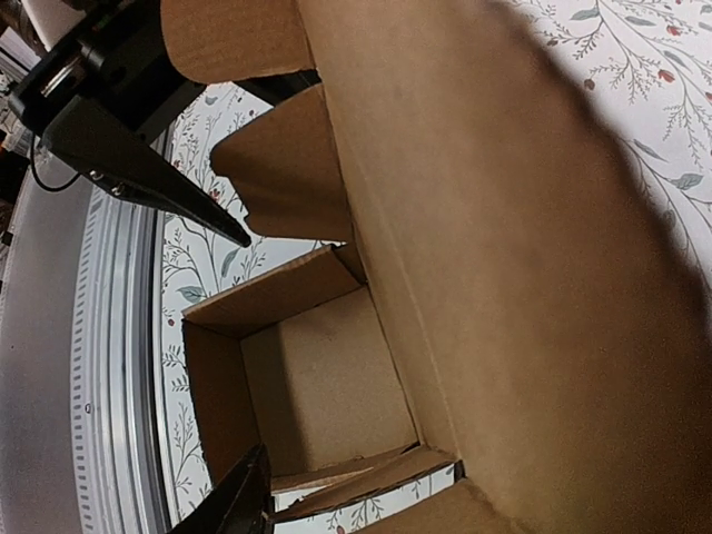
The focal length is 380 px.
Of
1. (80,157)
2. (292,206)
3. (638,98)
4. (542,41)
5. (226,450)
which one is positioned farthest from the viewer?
(542,41)

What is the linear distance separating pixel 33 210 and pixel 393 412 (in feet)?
2.519

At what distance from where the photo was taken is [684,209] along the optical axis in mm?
178

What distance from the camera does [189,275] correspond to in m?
0.308

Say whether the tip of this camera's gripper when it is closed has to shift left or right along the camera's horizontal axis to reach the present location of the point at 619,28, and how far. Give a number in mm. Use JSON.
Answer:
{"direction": "right", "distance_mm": 232}

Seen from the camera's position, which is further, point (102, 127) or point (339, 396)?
point (339, 396)

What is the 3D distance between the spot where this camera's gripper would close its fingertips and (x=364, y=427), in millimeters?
127

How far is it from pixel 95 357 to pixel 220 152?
1.068 feet

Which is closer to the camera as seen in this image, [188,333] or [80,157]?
[80,157]

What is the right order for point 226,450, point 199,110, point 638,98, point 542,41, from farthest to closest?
point 199,110 → point 542,41 → point 638,98 → point 226,450

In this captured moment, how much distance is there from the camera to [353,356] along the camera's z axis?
229 mm

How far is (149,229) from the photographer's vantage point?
35.5cm

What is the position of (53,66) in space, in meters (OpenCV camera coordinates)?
(-0.103, -0.067, 0.088)

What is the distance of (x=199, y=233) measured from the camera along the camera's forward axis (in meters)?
0.320

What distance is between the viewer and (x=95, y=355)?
1.072 ft

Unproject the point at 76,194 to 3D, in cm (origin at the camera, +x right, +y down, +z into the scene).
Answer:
(-43.6, -10.9, 47.0)

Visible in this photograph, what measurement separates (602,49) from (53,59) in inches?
14.13

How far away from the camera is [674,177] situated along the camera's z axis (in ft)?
0.612

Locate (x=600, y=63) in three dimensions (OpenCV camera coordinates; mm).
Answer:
(195, -161, 232)

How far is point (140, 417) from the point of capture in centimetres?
28.1

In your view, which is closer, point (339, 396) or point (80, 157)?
point (80, 157)

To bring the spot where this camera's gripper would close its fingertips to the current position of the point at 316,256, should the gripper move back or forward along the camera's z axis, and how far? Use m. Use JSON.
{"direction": "forward", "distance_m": 0.112}

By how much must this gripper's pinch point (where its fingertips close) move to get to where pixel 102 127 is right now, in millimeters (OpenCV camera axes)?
(-80, -95, 1)

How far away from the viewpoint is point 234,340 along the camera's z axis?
0.836 feet

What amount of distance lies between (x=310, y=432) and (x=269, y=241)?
0.471 ft

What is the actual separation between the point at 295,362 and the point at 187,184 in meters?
0.158

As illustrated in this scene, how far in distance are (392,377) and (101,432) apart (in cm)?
29.9
